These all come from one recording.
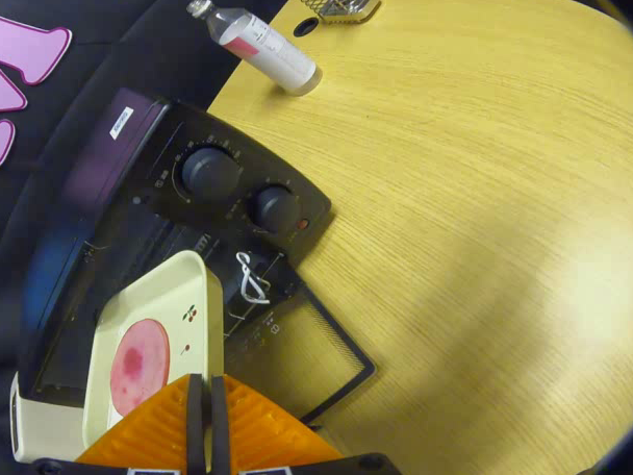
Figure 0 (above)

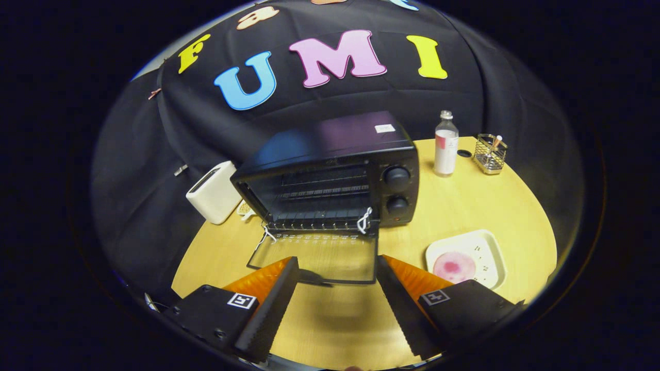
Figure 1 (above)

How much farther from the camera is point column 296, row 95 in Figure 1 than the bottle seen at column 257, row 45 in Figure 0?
0.265 meters
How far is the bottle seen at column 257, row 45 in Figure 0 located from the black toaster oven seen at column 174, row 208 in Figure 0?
0.266 meters
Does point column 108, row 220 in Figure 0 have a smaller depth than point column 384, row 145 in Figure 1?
yep
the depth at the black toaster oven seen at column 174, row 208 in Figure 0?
0.200 meters
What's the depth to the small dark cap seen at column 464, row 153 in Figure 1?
0.435 meters
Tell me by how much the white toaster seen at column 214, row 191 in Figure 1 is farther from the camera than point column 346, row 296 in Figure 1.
0.224 meters
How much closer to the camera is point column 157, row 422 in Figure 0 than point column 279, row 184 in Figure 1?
0.302 meters
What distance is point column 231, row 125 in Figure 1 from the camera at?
0.652 meters
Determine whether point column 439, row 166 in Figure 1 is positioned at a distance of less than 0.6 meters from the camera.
yep
